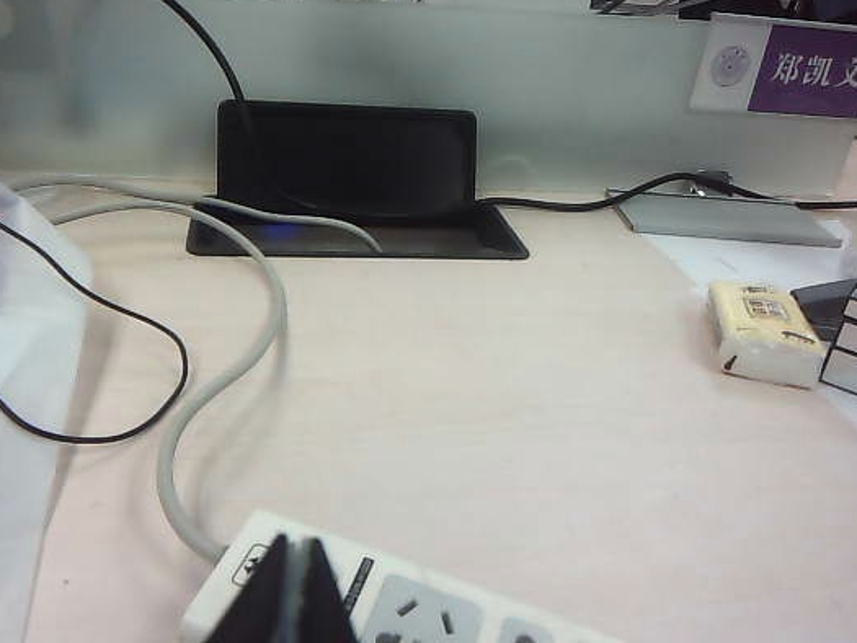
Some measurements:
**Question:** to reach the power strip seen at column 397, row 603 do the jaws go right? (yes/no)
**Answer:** yes

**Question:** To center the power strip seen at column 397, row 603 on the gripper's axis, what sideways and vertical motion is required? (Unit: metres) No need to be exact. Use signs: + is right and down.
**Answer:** 0.02, 0.14

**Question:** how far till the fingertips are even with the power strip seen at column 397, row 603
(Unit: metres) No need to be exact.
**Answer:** 0.09

